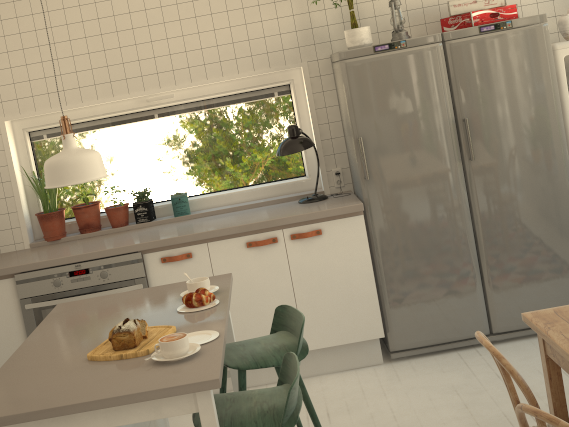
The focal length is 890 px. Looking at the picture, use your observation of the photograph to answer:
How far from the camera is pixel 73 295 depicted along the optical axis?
486cm

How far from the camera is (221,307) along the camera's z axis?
338 cm

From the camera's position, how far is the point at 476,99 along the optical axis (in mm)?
4842

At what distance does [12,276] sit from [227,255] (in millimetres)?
1194

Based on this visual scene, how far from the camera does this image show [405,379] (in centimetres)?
477

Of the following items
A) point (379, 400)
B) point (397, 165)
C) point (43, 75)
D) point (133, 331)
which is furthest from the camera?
point (43, 75)

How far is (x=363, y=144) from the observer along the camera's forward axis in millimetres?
4833

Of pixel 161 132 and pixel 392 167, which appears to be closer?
pixel 392 167

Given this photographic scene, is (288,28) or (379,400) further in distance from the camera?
(288,28)

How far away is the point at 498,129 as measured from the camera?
4869 mm

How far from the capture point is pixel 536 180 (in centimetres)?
492

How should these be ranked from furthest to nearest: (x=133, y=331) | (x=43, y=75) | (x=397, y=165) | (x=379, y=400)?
(x=43, y=75) → (x=397, y=165) → (x=379, y=400) → (x=133, y=331)

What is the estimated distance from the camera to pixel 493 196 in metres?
4.92

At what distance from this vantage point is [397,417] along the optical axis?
4296 mm

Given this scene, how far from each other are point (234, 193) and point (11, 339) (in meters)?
1.59

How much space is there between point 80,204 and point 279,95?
1417mm

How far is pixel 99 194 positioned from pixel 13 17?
3.95 ft

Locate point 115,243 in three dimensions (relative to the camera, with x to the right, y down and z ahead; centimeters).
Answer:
(-95, 17, 497)

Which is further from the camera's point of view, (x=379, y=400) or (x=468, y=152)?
(x=468, y=152)

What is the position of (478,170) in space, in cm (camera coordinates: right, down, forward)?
(106, -24, 490)

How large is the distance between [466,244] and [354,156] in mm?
782

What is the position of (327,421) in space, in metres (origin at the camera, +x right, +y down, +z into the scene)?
(0.21, 1.01, 4.39)

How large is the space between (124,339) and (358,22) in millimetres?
2962
